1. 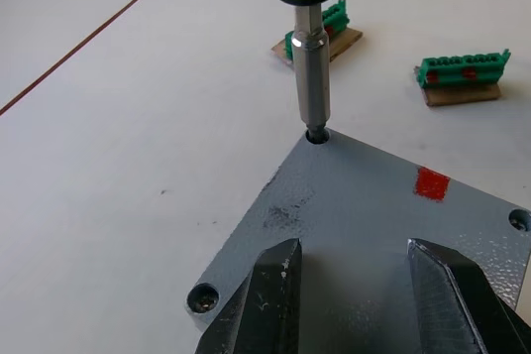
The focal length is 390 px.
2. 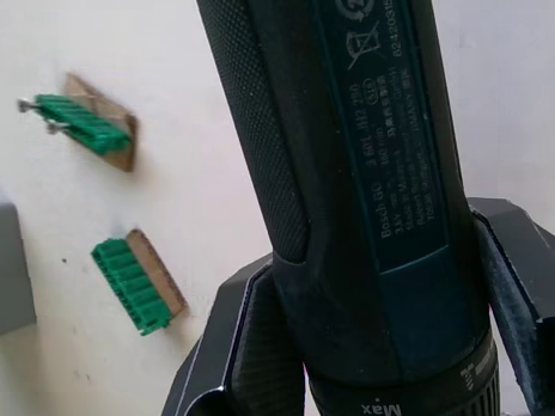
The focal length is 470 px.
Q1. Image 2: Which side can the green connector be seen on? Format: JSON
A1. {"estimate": "left"}

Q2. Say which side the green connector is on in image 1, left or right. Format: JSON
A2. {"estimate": "right"}

